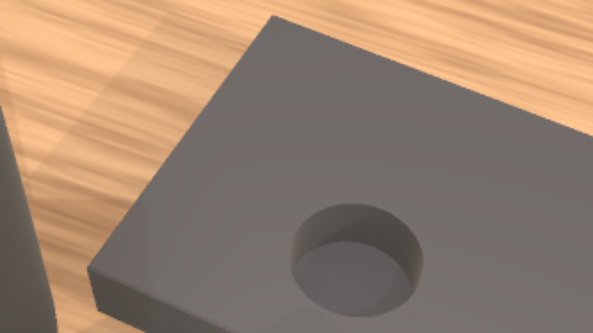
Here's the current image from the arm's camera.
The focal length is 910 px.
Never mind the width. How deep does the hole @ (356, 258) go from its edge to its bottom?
1.4 centimeters
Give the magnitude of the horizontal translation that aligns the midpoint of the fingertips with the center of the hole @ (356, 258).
4.2 centimeters
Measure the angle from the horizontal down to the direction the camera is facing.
51 deg
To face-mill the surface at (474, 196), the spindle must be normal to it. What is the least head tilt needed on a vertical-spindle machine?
0 deg
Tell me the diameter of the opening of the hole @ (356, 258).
2.7 centimeters
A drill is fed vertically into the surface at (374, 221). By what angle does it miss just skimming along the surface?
0 deg
